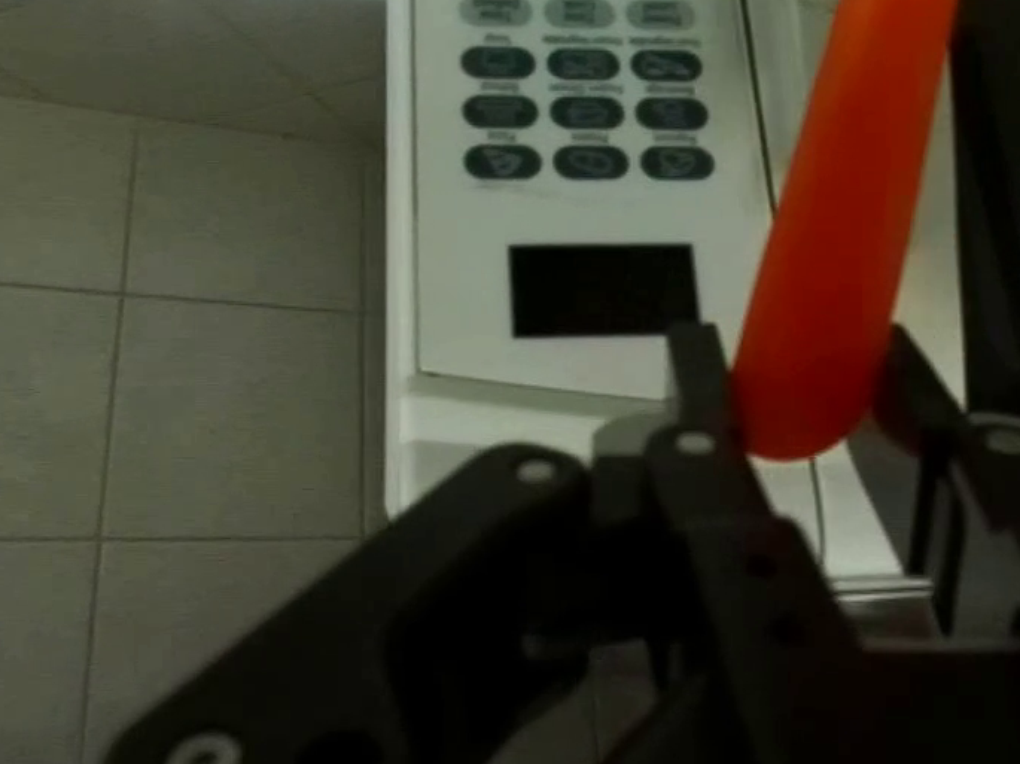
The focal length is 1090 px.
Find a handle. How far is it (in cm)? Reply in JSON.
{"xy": [865, 113], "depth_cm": 15.4}
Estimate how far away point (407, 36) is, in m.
0.239
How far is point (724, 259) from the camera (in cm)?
22.8
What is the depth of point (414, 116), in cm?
23.1
